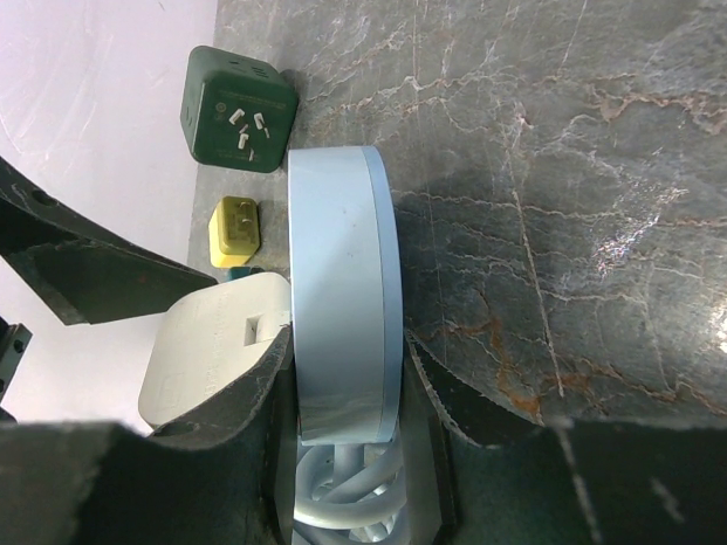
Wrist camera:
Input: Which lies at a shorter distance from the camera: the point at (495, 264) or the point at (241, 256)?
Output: the point at (495, 264)
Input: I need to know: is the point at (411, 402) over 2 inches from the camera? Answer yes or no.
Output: yes
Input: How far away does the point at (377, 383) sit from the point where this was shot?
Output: 4.6 inches
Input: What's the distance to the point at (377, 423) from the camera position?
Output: 4.9 inches
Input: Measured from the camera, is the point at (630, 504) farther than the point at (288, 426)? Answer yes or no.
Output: no
